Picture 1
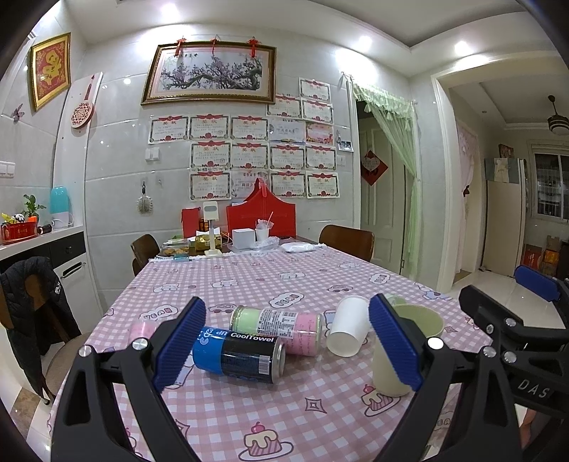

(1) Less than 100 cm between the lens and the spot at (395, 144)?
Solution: no
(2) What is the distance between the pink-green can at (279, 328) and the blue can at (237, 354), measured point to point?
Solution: 7.6 cm
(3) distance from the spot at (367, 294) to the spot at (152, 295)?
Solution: 56.3 cm
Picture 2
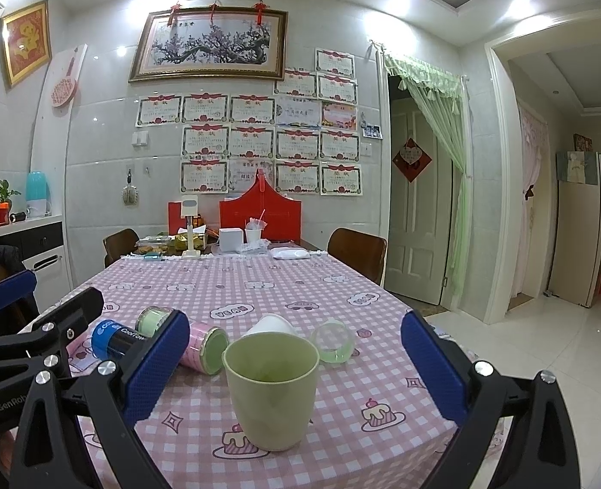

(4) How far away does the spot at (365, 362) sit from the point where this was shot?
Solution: 35.5 cm
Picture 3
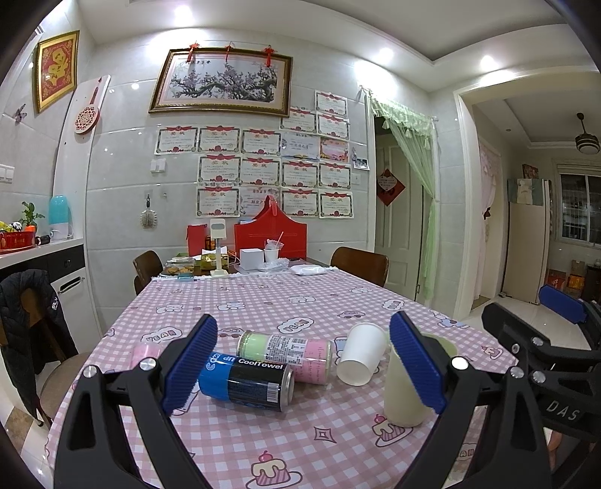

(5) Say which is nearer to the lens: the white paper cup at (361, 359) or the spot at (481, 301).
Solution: the white paper cup at (361, 359)
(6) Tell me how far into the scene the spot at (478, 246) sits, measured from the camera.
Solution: 185.9 cm
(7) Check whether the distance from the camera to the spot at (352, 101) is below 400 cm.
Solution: yes
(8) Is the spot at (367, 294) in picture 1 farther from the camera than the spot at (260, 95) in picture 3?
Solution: no
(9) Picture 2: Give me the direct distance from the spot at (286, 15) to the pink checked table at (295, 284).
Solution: 171.3 cm
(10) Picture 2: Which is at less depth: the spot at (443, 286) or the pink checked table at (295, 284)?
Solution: the pink checked table at (295, 284)
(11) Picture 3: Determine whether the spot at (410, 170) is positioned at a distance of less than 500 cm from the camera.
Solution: yes
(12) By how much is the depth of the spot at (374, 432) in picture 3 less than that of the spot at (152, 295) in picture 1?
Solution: 29.6 cm
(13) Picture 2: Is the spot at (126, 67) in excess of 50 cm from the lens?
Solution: yes
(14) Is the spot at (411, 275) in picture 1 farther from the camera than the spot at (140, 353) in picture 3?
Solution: yes
